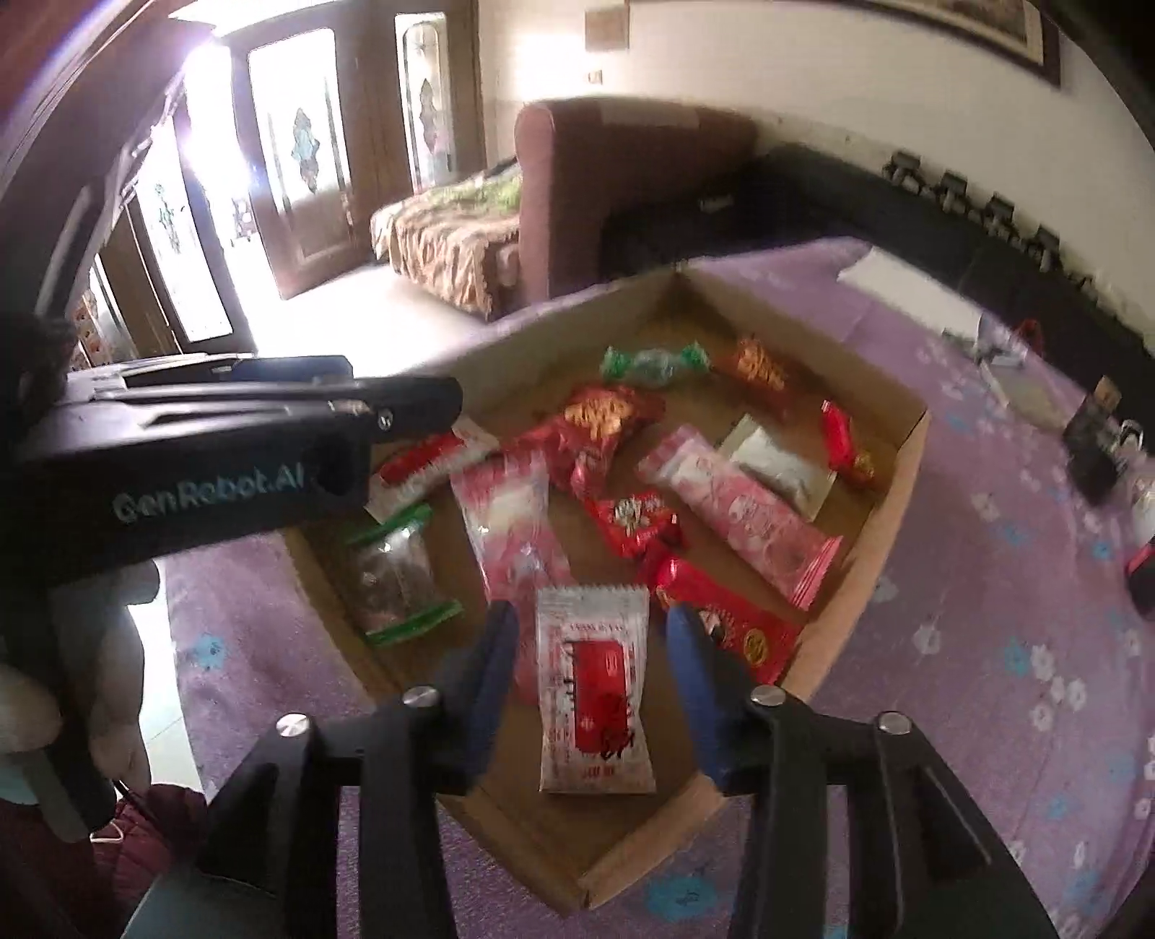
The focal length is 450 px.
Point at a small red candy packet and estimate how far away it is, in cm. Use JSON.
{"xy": [639, 519], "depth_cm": 17.8}
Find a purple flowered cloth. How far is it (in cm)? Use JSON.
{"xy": [940, 633], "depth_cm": 16.1}
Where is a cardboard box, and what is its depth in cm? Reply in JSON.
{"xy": [575, 849], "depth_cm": 11.5}
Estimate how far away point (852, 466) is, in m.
0.206
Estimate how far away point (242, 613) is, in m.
0.155
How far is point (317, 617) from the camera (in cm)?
12.3
